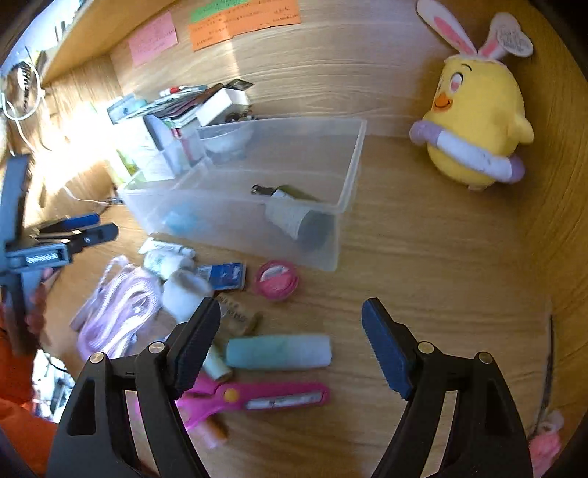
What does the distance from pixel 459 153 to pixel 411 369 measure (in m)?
0.203

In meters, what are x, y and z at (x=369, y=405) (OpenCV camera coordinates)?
(0.049, 0.101, 0.110)

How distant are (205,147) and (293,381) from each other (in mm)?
335

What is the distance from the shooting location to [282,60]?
0.274 meters

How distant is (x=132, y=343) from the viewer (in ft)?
0.495

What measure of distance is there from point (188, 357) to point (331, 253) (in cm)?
12.1

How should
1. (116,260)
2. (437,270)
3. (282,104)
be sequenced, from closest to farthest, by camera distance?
(437,270) < (116,260) < (282,104)

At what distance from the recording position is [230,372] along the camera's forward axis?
134 millimetres

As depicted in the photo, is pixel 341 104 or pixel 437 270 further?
pixel 341 104

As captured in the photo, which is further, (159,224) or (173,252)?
(159,224)

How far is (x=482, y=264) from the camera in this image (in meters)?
0.154

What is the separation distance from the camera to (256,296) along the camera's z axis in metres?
0.178

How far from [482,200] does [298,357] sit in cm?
27.1

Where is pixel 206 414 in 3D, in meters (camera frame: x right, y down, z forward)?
(-0.053, 0.107, 0.106)

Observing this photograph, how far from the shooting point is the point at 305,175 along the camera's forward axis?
0.274 meters

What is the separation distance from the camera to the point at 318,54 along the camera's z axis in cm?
25.5

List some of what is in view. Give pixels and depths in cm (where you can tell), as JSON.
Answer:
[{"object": "clear bin", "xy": [341, 205]}, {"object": "dark bottle", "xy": [290, 193]}, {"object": "pale teal tube", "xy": [279, 353], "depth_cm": 13.4}]

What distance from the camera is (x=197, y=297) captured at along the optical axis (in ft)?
0.502
